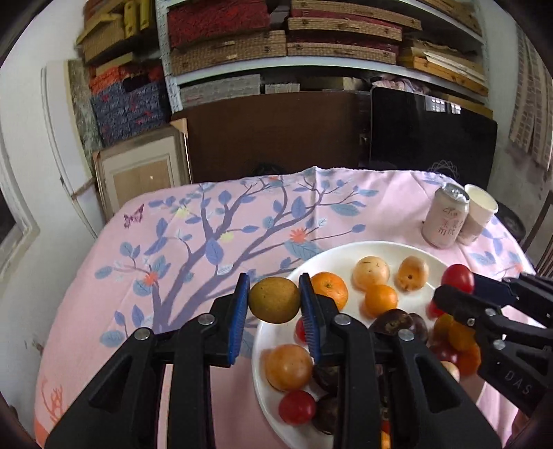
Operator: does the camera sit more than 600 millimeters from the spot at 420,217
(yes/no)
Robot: No
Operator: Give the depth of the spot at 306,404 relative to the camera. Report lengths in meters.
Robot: 0.12 meters from the camera.
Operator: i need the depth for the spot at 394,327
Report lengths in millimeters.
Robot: The camera is 150 millimeters from the spot at 394,327.
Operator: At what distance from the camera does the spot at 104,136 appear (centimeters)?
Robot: It's about 94 centimeters away.
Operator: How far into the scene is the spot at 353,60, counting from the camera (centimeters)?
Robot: Somewhere near 71 centimeters.
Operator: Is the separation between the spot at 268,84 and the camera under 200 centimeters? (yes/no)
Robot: Yes
